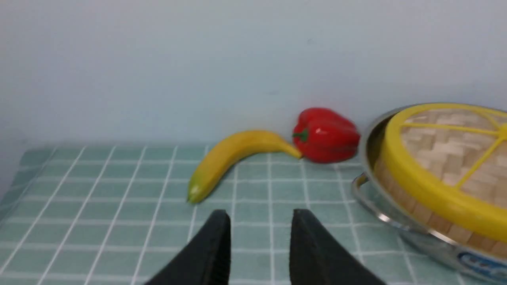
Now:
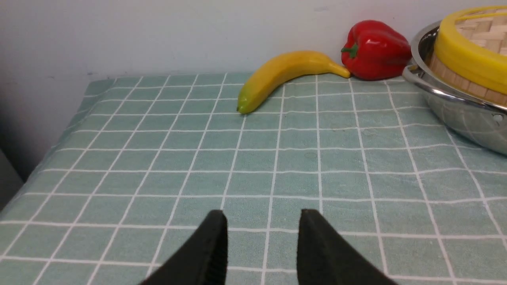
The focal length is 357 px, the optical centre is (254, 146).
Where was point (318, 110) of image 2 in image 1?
[271, 199]
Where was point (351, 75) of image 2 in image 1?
[303, 156]
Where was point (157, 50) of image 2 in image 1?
[102, 119]
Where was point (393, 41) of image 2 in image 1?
[341, 130]
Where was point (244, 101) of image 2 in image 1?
[195, 191]
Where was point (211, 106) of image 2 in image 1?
[159, 190]
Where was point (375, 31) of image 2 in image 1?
[324, 121]
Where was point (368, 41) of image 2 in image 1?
[317, 130]
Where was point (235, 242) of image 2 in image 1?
out of view
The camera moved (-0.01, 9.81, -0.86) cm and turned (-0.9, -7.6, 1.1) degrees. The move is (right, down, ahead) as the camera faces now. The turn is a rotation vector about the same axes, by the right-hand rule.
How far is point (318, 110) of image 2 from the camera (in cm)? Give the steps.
Match in image 1: (271, 199)
Lens distortion: small
Corrected for the turn = (271, 199) rotated by (0.9, 7.6, -1.1) degrees = (320, 193)
Shift in y = 193 - 110 = 83 px
Pixels from centre = 193 - 146 = 47 px
Depth = (focal length * move down - pixels from centre * move ahead) / shift = (357 * 9.81 - 47 * (-0.86)) / 83 = (3502.17 - (-40.42)) / 83 = 3542.59 / 83 = 42.7 cm
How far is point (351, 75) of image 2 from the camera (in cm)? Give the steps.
Match in image 1: (303, 156)
Lens distortion: small
Corrected for the turn = (303, 156) rotated by (0.9, 7.6, -1.1) degrees = (353, 149)
Shift in y = 149 - 75 = 74 px
Pixels from centre = 149 - 146 = 3 px
Depth = (focal length * move down - pixels from centre * move ahead) / shift = (357 * 9.81 - 3 * (-0.86)) / 74 = (3502.17 - (-2.58)) / 74 = 3504.75 / 74 = 47.4 cm
